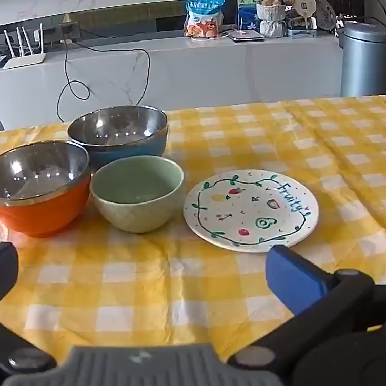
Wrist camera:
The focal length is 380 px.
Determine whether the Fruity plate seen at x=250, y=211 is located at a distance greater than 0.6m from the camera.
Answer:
no
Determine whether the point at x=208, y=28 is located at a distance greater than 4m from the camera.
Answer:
no
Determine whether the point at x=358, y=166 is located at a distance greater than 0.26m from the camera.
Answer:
yes
